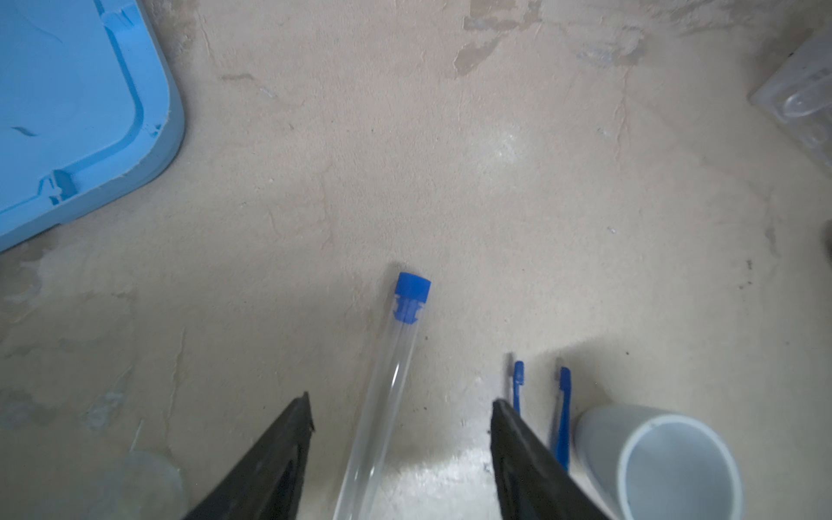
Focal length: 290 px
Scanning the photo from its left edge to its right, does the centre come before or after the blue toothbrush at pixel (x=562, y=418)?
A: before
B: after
A

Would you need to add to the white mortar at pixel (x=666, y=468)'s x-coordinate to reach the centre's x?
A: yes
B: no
B

